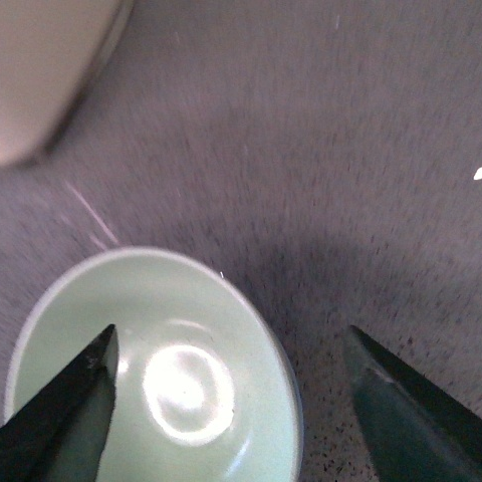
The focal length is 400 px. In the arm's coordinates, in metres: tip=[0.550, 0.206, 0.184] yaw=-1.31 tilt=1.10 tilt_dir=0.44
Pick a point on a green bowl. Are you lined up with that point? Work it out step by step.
Green bowl: pixel (208, 409)
Spot straight below the gripper: (288, 416)
Gap right in the image ≈ -0.038 m
Gap up in the image ≈ 0.002 m
Image right, in the arm's axes = (cos(yaw), sin(yaw)) = (cos(-1.31), sin(-1.31)) = (0.258, -0.966)
Image up, in the arm's axes = (-sin(yaw), cos(yaw)) = (0.966, 0.258)
Move = gap right × image right + gap up × image up = -0.038 × (0.258, -0.966) + 0.002 × (0.966, 0.258) = (-0.008, 0.037) m
Goal = tip + move = (0.550, 0.206) + (-0.008, 0.037) = (0.542, 0.243) m
Distance to move = √((-0.008)² + 0.037²) = 0.038 m
Lined up (within 0.02 m)? 0.038 ≥ 0.02, so no
